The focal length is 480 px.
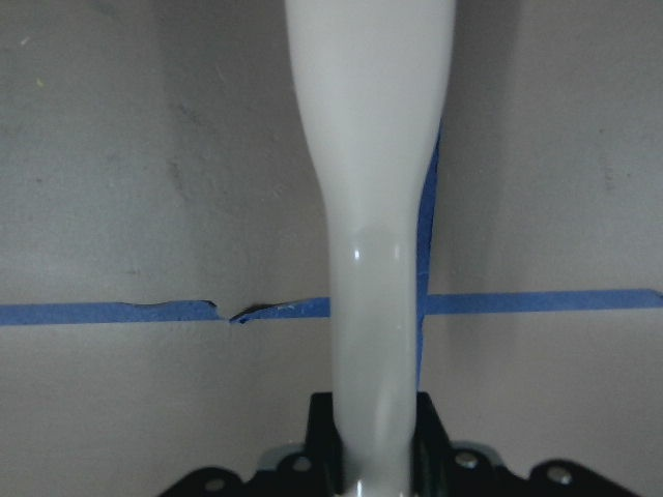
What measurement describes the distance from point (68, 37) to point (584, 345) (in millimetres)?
240

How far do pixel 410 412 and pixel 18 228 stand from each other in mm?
161

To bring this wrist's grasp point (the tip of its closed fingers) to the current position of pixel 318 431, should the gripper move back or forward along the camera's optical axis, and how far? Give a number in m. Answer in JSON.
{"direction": "back", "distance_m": 0.028}

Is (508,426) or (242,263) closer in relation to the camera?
(242,263)

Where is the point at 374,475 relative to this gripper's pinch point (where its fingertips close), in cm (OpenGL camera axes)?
(-0.1, -0.5, 2.6)

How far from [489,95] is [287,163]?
76 millimetres

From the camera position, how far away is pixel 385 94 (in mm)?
118

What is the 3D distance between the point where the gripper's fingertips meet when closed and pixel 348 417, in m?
0.031

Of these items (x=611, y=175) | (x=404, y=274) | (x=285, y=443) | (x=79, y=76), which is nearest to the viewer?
(x=404, y=274)

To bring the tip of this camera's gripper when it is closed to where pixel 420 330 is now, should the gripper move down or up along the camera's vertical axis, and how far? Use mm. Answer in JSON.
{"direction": "up", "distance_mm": 22}

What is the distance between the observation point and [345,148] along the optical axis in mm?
122

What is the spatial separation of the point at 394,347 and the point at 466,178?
3.25 inches

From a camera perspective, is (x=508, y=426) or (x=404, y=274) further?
(x=508, y=426)

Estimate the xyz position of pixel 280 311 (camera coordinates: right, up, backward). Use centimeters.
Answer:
(-2.2, -2.6, -20.5)

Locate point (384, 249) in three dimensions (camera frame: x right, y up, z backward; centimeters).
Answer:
(1.4, 0.0, -12.6)

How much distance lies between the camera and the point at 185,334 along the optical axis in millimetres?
208

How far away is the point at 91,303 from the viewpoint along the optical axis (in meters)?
0.200

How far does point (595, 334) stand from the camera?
0.714 ft

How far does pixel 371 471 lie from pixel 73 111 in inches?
6.03

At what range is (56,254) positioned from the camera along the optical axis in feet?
0.623

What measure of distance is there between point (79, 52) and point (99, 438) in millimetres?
176

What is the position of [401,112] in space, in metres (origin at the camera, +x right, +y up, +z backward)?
(0.017, 0.034, -0.120)

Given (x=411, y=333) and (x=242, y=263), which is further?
(x=242, y=263)

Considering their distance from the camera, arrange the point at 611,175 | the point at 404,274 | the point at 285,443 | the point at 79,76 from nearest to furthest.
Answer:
the point at 404,274 → the point at 79,76 → the point at 611,175 → the point at 285,443

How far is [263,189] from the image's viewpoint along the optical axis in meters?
0.182

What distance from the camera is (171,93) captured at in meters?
0.166

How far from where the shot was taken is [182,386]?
221 millimetres
